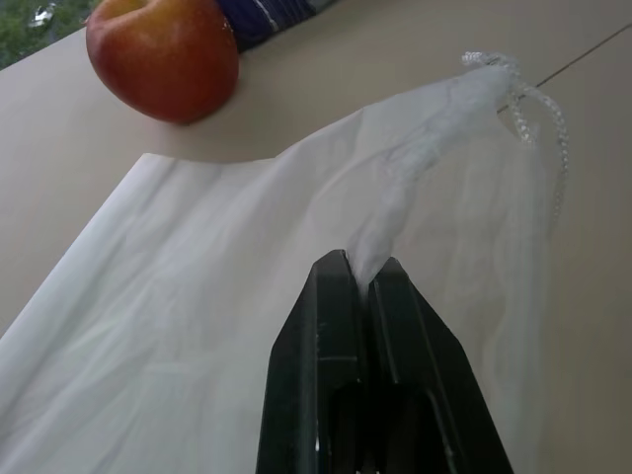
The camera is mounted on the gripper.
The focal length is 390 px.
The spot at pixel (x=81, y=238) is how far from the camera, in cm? 20.6
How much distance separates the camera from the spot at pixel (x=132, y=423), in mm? 149
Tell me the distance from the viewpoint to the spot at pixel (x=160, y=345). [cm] 16.2
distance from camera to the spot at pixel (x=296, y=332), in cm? 6.6
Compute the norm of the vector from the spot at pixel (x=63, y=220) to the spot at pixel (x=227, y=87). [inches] 5.3
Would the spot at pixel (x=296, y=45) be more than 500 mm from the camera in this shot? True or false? False.
